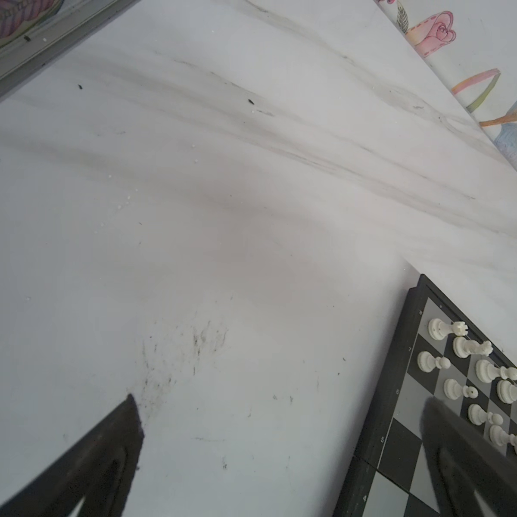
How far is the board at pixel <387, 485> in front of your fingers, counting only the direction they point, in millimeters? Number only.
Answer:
54
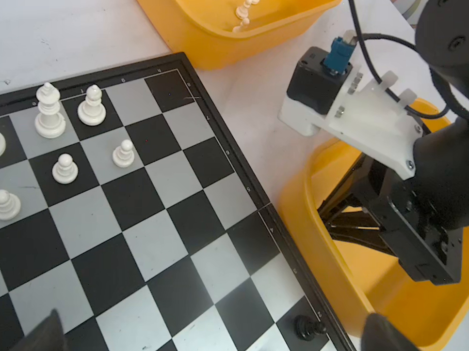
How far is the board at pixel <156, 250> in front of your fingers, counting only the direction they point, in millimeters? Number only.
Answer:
117
